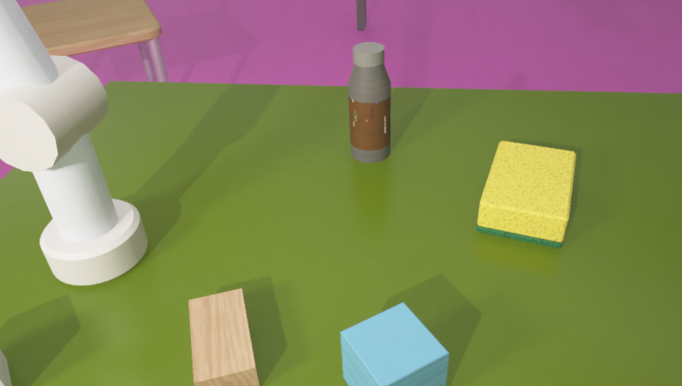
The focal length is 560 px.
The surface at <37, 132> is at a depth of 37 cm.
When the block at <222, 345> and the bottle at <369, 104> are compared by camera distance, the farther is the bottle.
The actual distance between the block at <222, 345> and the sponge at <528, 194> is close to 28 cm.
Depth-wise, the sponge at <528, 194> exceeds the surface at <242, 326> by 9 cm.
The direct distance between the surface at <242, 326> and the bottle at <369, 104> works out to 26 cm.
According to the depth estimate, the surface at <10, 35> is 36 cm from the camera.
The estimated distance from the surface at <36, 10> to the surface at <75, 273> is 144 cm.
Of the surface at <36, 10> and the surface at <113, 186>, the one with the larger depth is the surface at <36, 10>.
